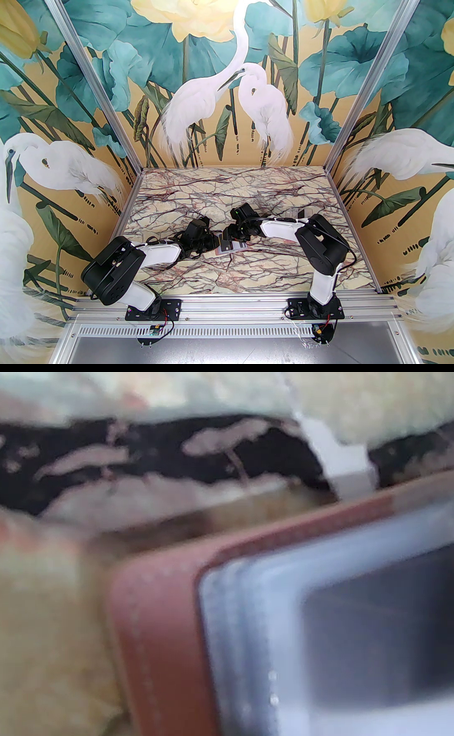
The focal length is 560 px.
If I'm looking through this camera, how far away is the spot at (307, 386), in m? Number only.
0.105
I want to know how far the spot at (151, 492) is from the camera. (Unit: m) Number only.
0.090
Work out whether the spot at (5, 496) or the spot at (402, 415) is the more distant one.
spot at (402, 415)
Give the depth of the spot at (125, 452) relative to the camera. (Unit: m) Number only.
0.087
